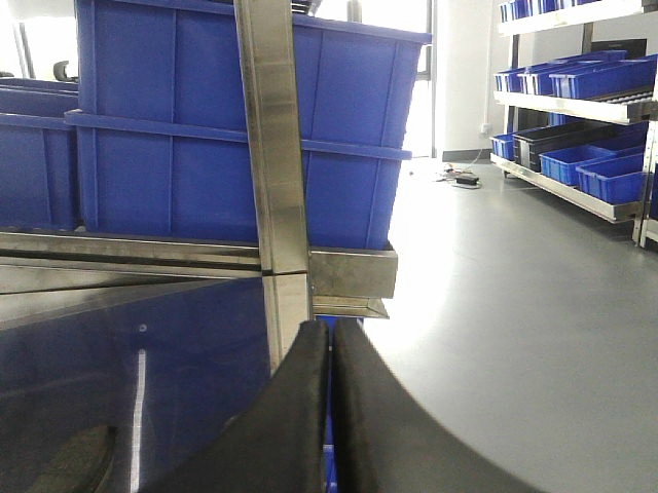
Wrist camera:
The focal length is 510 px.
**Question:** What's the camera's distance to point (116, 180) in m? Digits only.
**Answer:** 0.71

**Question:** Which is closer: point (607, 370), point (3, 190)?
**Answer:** point (3, 190)

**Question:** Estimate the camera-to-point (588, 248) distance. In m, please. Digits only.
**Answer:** 2.94

